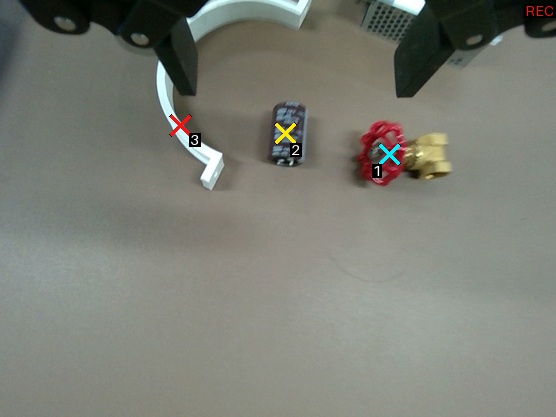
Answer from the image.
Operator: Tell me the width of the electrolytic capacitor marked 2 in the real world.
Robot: 2.8 cm.
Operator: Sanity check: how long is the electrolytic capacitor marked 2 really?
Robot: 5.2 cm.
